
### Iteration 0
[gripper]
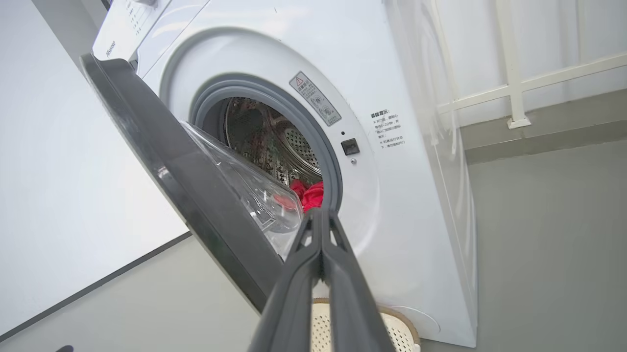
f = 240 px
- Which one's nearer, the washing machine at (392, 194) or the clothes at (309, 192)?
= washing machine
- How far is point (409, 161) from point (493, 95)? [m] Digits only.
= 0.841
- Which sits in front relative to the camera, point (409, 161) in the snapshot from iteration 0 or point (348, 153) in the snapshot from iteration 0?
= point (409, 161) in the snapshot from iteration 0
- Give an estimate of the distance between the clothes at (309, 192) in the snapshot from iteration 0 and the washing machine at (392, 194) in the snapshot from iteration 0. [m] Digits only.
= 0.232

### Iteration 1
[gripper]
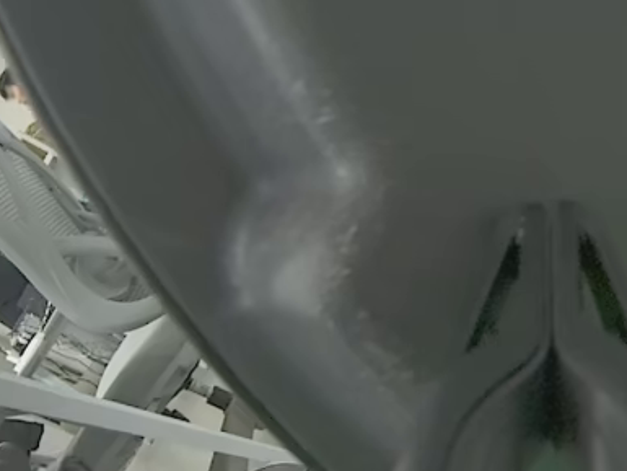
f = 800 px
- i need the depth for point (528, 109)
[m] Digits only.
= 0.106
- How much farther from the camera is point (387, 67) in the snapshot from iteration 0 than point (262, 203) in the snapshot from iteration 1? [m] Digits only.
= 0.131
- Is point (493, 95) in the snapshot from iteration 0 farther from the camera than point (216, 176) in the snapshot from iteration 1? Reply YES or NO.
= YES
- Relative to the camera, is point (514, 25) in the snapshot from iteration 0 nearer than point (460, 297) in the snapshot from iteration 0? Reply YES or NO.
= NO
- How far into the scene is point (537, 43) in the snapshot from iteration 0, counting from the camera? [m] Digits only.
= 0.763
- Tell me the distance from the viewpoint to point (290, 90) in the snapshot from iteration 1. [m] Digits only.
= 0.103
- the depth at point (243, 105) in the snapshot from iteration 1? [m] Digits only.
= 0.105
